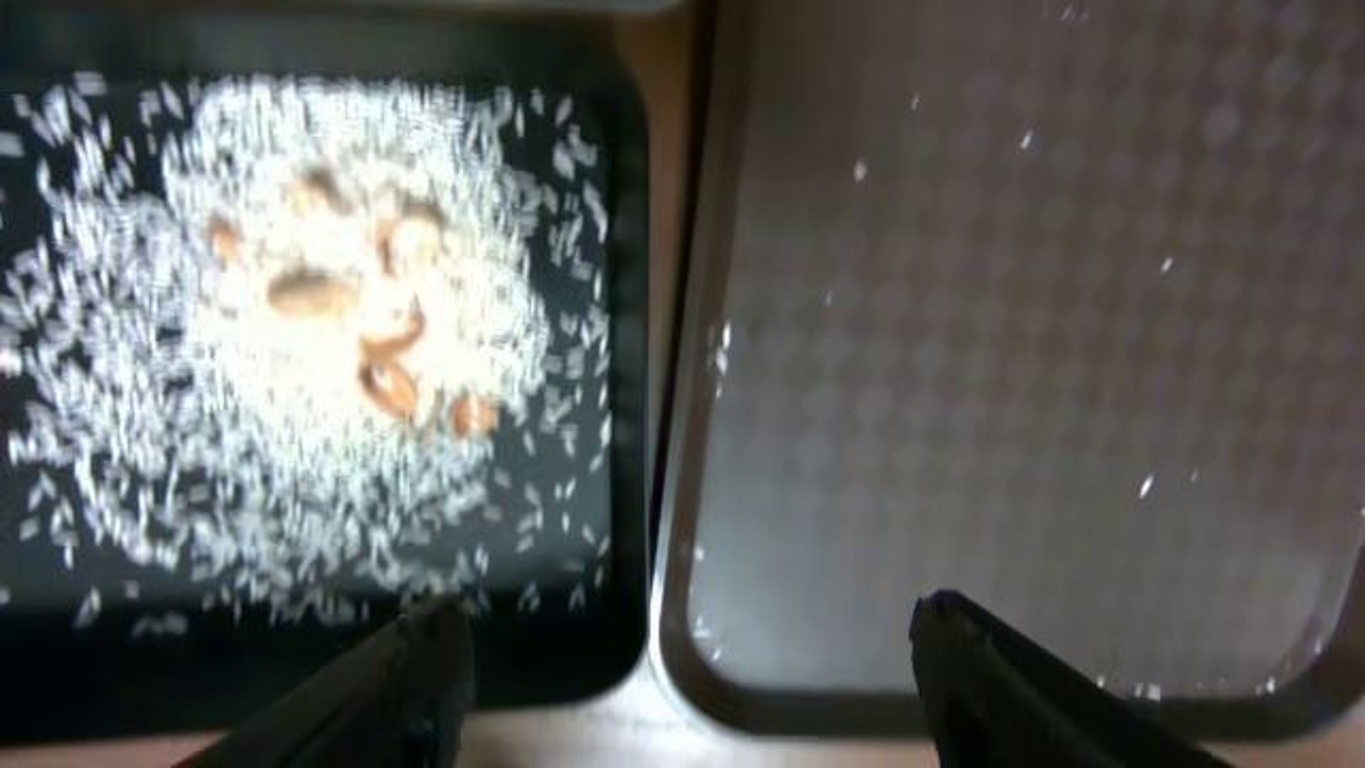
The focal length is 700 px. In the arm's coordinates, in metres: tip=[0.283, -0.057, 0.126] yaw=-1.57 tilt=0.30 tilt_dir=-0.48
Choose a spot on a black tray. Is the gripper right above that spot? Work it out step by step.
Black tray: pixel (118, 653)
Where the gripper would land: (625, 414)
Gap right in the image ≈ -0.160 m
Gap up in the image ≈ -0.076 m
Image right, in the arm's axes = (cos(yaw), sin(yaw)) = (cos(-1.57), sin(-1.57)) = (0.001, -1.000)
Image up, in the arm's axes = (-sin(yaw), cos(yaw)) = (1.000, 0.001)
Move = gap right * image right + gap up * image up = -0.160 * (0.001, -1.000) + (-0.076) * (1.000, 0.001) = (-0.076, 0.160) m
New position = tip + move = (0.283, -0.057) + (-0.076, 0.160) = (0.207, 0.103) m
Length of the move = sqrt((-0.076)^2 + 0.160^2) = 0.177 m
Lined up (within 0.02 m)? 0.177 >= 0.02, so no
